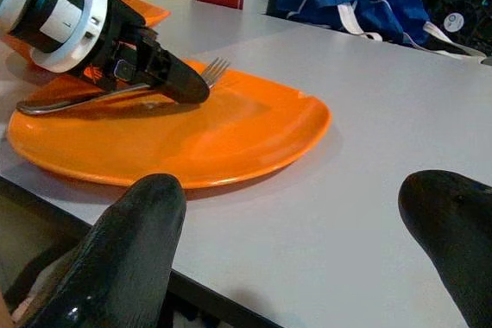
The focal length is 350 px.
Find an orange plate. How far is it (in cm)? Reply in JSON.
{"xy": [237, 131], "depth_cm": 27.2}
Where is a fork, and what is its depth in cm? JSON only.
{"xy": [116, 91], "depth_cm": 25.8}
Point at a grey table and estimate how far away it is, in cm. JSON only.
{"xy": [362, 185], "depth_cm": 22.7}
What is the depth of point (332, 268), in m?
0.166
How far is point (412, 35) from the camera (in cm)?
84.2
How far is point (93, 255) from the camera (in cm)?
6.2
